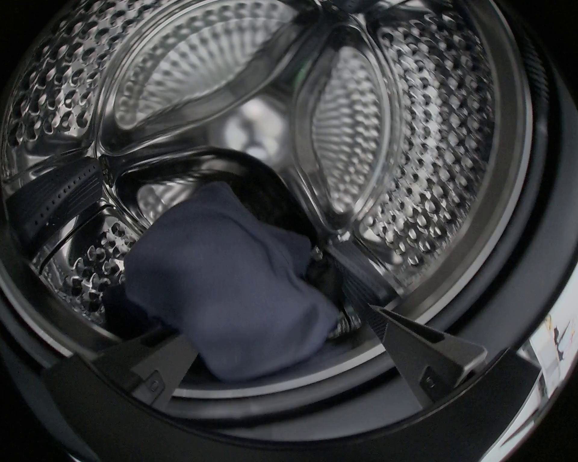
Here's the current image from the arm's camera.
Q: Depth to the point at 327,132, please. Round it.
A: 0.19 m
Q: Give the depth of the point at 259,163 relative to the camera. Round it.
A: 0.19 m
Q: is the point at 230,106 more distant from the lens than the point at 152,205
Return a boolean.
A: false
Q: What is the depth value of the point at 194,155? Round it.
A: 0.16 m
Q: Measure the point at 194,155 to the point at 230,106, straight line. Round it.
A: 0.07 m
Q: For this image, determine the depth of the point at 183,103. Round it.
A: 0.13 m
